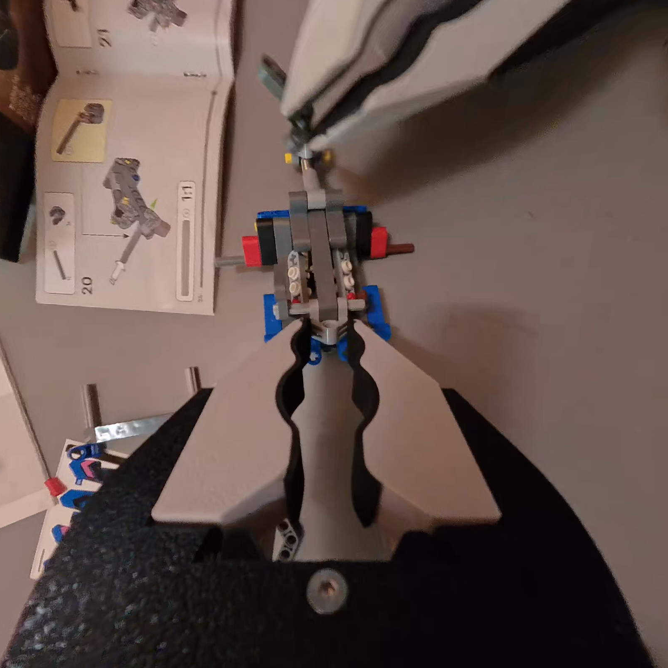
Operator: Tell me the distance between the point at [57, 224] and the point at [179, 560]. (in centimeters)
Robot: Around 21.3 centimeters.
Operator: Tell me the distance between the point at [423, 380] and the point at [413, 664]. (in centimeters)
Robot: Around 6.8 centimeters.
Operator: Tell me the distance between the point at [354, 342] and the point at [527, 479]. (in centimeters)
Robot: Around 6.8 centimeters.
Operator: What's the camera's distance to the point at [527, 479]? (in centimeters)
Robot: Around 6.9 centimeters.
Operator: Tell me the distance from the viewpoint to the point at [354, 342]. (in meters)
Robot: Around 0.122 meters.
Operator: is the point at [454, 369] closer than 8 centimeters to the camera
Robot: No.
